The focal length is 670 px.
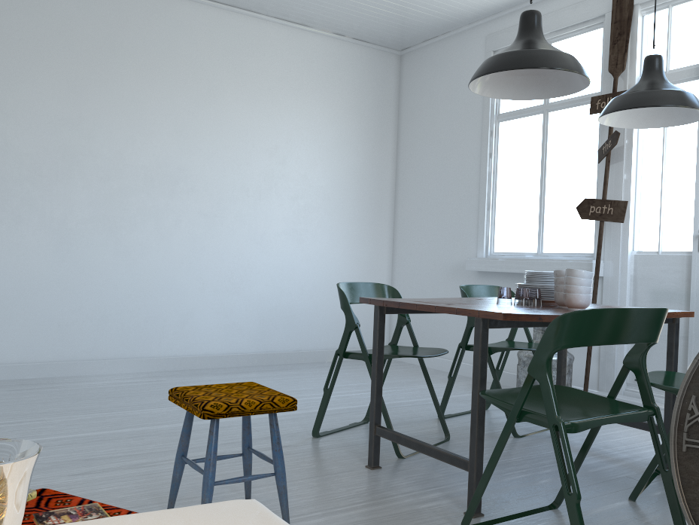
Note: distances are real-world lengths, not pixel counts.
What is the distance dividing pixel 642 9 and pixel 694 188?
1.55 m

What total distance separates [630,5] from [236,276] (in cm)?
435

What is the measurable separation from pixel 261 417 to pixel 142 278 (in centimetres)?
233

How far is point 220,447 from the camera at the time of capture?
393 cm

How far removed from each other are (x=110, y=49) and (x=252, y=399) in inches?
184

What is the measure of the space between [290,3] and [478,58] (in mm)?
2005

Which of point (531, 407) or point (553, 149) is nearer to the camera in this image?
point (531, 407)

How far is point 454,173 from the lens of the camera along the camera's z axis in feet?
23.6

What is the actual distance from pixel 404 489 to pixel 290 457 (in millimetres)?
757

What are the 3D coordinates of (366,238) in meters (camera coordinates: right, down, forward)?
(0.20, -0.28, 7.80)

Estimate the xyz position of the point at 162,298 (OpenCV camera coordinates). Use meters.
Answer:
(-1.82, 0.35, 6.45)

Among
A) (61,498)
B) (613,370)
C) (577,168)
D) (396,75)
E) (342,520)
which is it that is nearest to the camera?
(61,498)

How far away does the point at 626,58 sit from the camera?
5453 millimetres

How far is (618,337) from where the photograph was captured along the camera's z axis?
2488mm

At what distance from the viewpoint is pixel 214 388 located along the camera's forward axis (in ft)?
9.32

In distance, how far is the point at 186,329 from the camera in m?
6.60

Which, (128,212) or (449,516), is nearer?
(449,516)

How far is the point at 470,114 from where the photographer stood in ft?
23.0

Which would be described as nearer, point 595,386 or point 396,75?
point 595,386

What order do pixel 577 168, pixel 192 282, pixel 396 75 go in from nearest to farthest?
pixel 577 168
pixel 192 282
pixel 396 75

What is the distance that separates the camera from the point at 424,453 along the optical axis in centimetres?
328

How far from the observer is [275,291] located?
7140mm

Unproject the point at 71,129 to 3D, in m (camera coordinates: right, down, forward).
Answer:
(-2.49, -1.19, 5.95)
